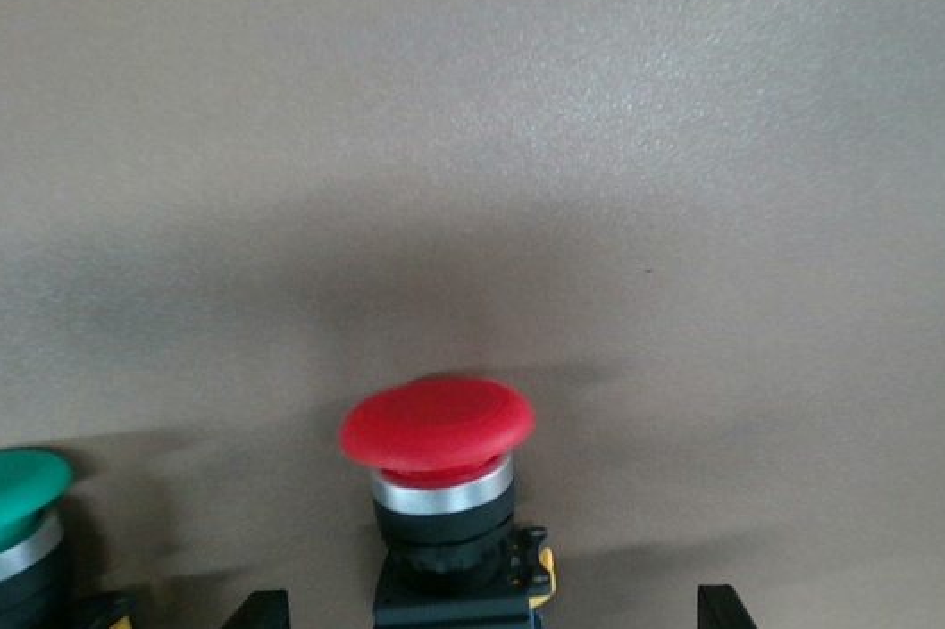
[request] Moving the center of a region of interest from the red button @ <434, 433> over to the green button @ <13, 483>, is the horizontal move to the right or left?
[reply] Left.
[request] If the red button @ <434, 433> were nudged slightly leftward in the image, would it get farther sideways from the green button @ <13, 483>?
[reply] No.
